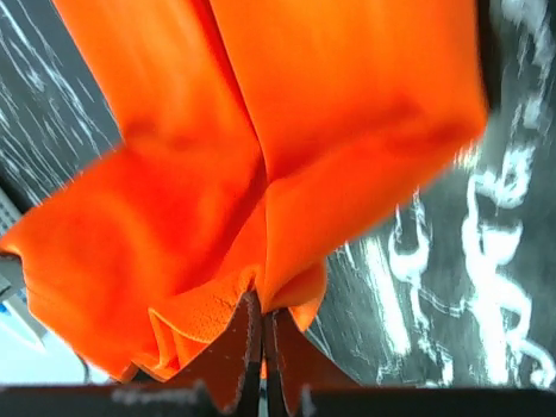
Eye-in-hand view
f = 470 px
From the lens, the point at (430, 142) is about 0.16 m away.
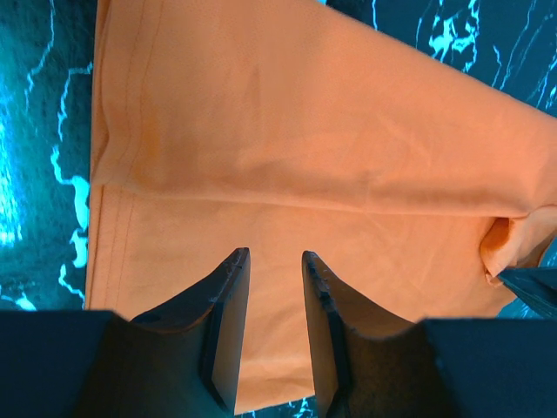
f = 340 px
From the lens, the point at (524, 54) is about 0.26 m away.
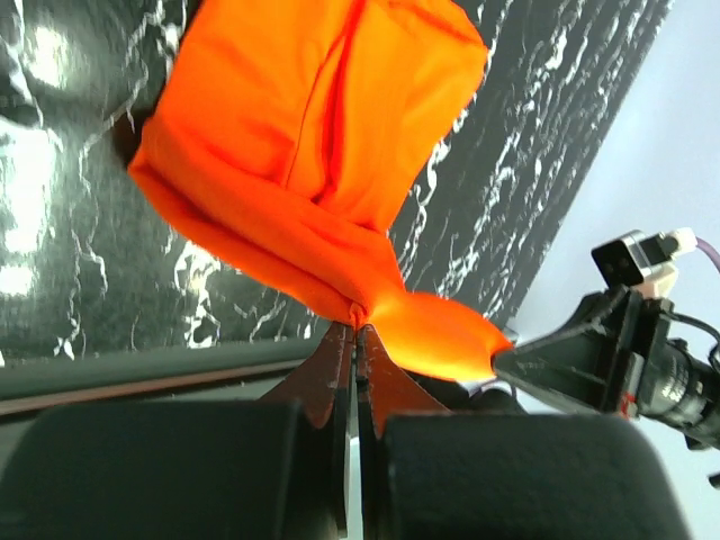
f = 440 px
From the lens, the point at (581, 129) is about 0.61 m away.
